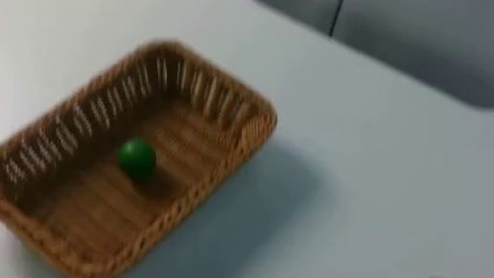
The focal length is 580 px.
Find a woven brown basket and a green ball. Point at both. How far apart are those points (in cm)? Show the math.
Woven brown basket: pixel (52, 182), depth ≈ 64.5 cm
Green ball: pixel (137, 157), depth ≈ 62.5 cm
Difference in the image plane ≈ 10.0 cm
Depth difference = 64.5 − 62.5 = 2.0 cm
Distance = √(difference in the image plane² + depth difference²) = √(10.0² + 2.0²) = 10.2 cm
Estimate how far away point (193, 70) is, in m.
0.693
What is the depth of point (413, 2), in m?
0.766
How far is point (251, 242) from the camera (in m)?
0.627
